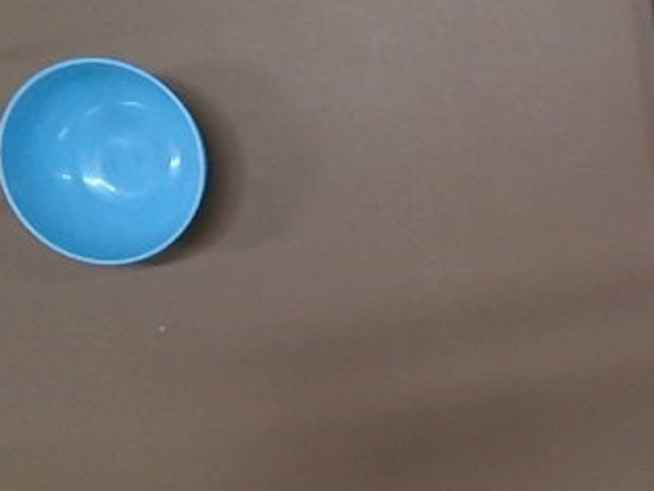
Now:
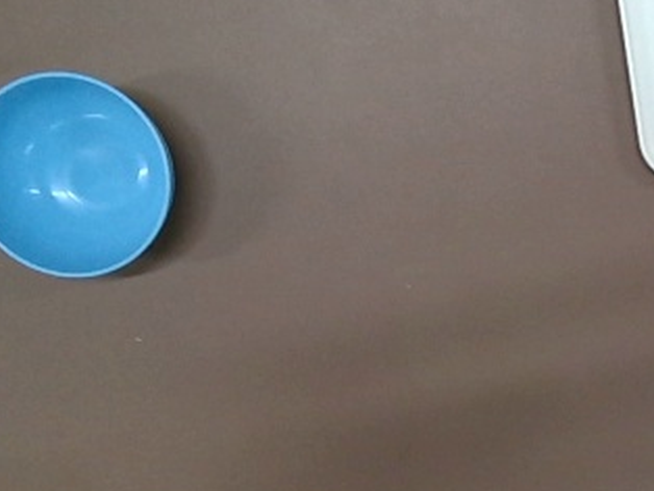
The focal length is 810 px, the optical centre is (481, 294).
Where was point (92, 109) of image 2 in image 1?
[128, 96]
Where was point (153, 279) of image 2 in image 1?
[180, 269]
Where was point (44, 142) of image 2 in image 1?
[78, 128]
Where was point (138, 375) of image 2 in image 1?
[160, 364]
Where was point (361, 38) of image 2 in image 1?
[398, 36]
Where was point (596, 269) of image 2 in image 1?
[623, 275]
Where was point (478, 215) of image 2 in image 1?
[507, 217]
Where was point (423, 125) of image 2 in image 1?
[457, 125]
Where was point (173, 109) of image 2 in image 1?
[208, 99]
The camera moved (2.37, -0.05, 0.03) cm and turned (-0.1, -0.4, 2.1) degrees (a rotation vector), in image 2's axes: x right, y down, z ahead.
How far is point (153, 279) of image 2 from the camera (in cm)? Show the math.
Same point in image 1: (180, 269)
Lens distortion: small
Corrected for the turn = (180, 269) rotated by (0.1, 0.4, -2.1) degrees = (186, 279)
Shift in x = 186 - 153 = 33 px
Pixels from centre = 186 - 481 = -295 px
Depth = (focal length · move right - pixels from centre · move ahead) / shift = (810 · 2.37 - (-295) · 0.03) / 33 = (1919.7 - (-8.85)) / 33 = 1928.55 / 33 = 58.4 cm
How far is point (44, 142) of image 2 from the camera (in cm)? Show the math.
Same point in image 1: (78, 128)
Lens distortion: small
Corrected for the turn = (78, 128) rotated by (0.1, 0.4, -2.1) degrees = (79, 142)
Shift in x = 79 - 44 = 35 px
Pixels from centre = 79 - 481 = -402 px
Depth = (focal length · move right - pixels from centre · move ahead) / shift = (810 · 2.37 - (-402) · 0.03) / 35 = (1919.7 - (-12.06)) / 35 = 1931.76 / 35 = 55.2 cm
